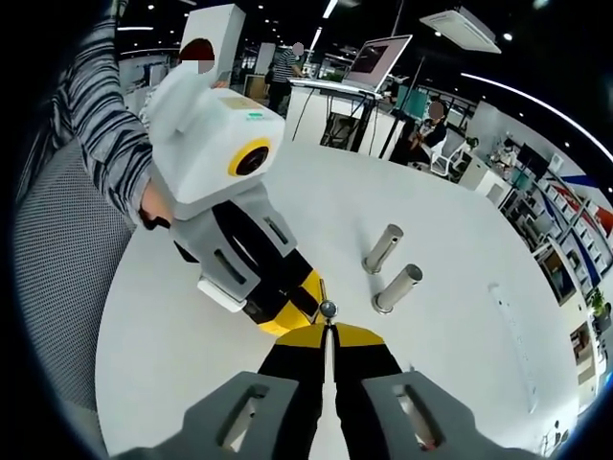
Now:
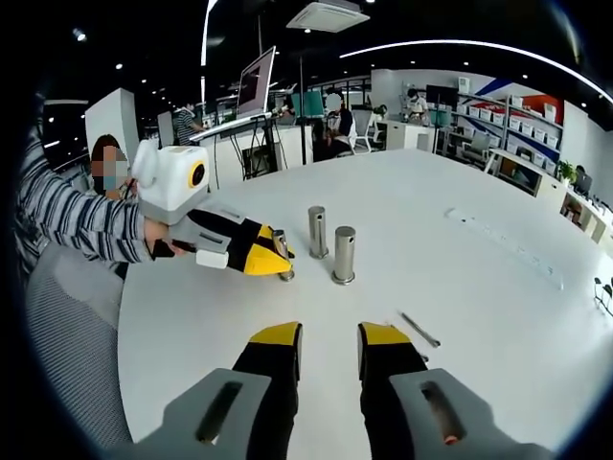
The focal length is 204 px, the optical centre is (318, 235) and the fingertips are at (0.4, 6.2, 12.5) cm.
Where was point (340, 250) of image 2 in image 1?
[398, 284]
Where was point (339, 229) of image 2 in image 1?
[409, 266]
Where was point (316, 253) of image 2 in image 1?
[369, 266]
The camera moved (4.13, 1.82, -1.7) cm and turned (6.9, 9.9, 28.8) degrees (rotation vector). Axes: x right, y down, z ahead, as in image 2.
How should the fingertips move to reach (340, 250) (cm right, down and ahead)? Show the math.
Match in image 1: (398, 284)
Lens distortion: too large to triangulate
Estimated depth ≈ 20.0 cm
Right of the camera = (x − centre x) × depth ÷ focal length = (340 − 318) × 20.0 ÷ 204 = 2.2 cm
Down from the camera = (y − centre y) × depth ÷ focal length = (250 − 235) × 20.0 ÷ 204 = 1.5 cm
From the fingertips = (right, down, depth) − fingertips = (2.2, 1.5, 20.0) − (0.4, 6.2, 12.5) = (1.8, -4.7, 7.5) cm
Would the fingertips close on that exact spot? no
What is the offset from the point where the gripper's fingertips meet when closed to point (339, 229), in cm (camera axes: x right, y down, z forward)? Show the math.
Match in image 1: (409, 266)
Lens distortion: too large to triangulate
Estimated depth ≈ 19.8 cm
Right of the camera = (x − centre x) × depth ÷ focal length = (339 − 318) × 19.8 ÷ 204 = 2.0 cm
Down from the camera = (y − centre y) × depth ÷ focal length = (229 − 235) × 19.8 ÷ 204 = -0.6 cm
From the fingertips = (right, down, depth) − fingertips = (2.0, -0.6, 19.8) − (0.4, 6.2, 12.5) = (1.6, -6.8, 7.3) cm
Would the fingertips close on that exact spot? no
